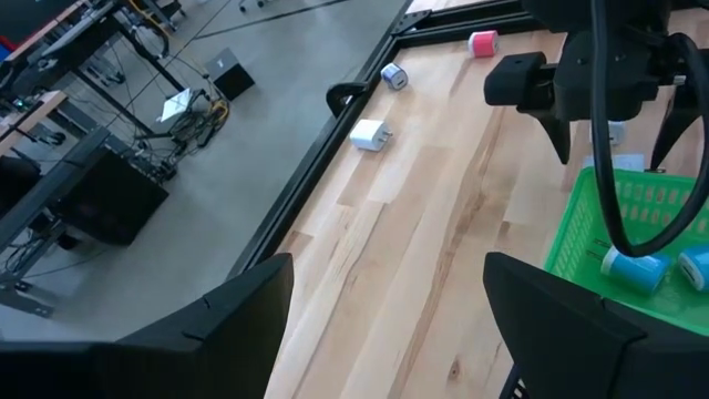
(1) If held right in front of the wrist camera, which would block more of the view, the white block at column 370, row 134 or the black box at column 229, row 77?
Solution: the black box
(2) If the arm's fingers were set just wide enough for the black box at column 229, row 77, would they be too wide for the white block at column 370, row 134?
Solution: yes
